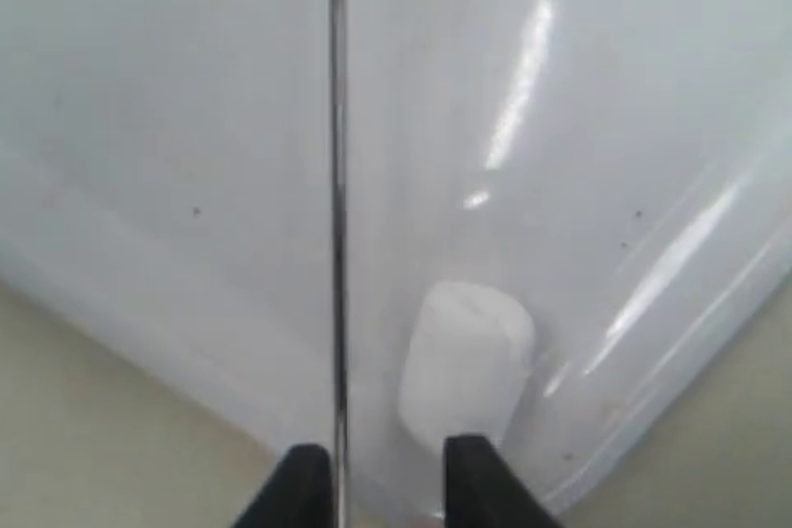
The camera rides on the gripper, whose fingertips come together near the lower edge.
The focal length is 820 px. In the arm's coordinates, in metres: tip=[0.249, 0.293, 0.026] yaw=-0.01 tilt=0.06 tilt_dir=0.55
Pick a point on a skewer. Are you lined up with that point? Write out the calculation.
Skewer: pixel (336, 168)
Where the gripper would land: (377, 406)
Error right in the picture ≈ -0.007 m
Error up in the picture ≈ 0.044 m
Picture right, in the arm's axes = (cos(yaw), sin(yaw)) = (cos(-0.01), sin(-0.01)) = (1.000, -0.010)
Picture up, in the arm's axes = (-sin(yaw), cos(yaw)) = (0.010, 1.000)
Move = error right * picture right + error up * picture up = -0.007 * (1.000, -0.010) + 0.044 * (0.010, 1.000) = (-0.007, 0.044) m
New position = tip + move = (0.249, 0.293) + (-0.007, 0.044) = (0.242, 0.337) m
Length of the move = sqrt((-0.007)^2 + 0.044^2) = 0.045 m
Lined up (within 0.02 m)? 0.045 >= 0.02, so no
